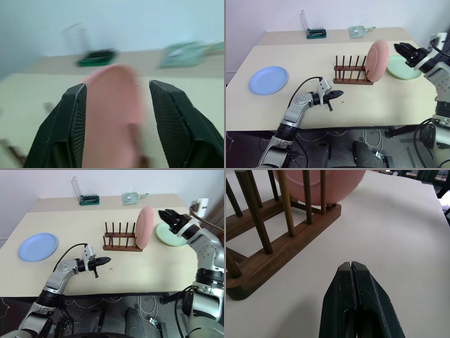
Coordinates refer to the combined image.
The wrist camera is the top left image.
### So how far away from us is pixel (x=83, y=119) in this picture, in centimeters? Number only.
7.9

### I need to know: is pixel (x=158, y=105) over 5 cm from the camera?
Yep.

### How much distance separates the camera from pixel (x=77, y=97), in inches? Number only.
2.9

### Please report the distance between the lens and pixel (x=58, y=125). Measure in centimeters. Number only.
6.2

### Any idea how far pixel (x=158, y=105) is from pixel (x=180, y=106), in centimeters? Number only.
2.1

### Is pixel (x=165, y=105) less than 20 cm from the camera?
Yep.

